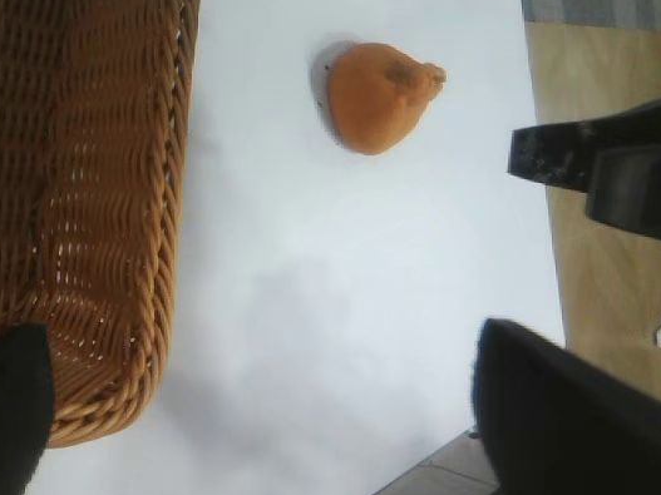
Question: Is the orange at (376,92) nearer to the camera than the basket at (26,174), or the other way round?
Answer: the basket

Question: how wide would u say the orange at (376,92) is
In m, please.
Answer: 0.071 m

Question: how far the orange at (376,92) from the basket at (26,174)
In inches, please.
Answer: 9.8 in

